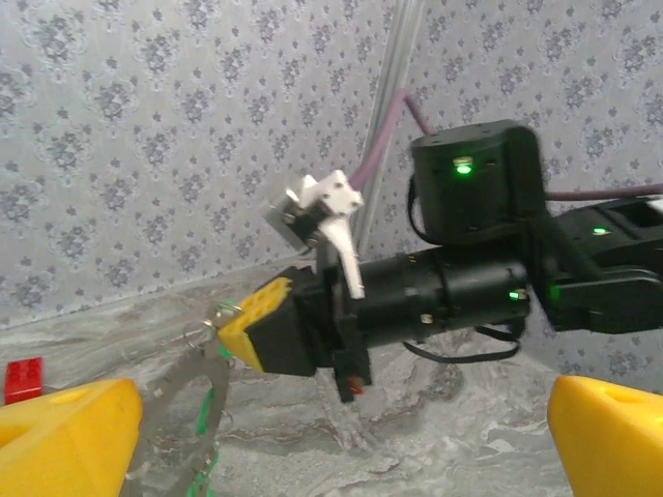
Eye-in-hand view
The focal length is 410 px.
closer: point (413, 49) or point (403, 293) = point (403, 293)
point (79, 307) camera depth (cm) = 61
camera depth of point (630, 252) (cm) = 22
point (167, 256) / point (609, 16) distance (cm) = 79
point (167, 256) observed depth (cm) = 68
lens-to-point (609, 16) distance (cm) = 60
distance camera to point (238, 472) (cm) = 41
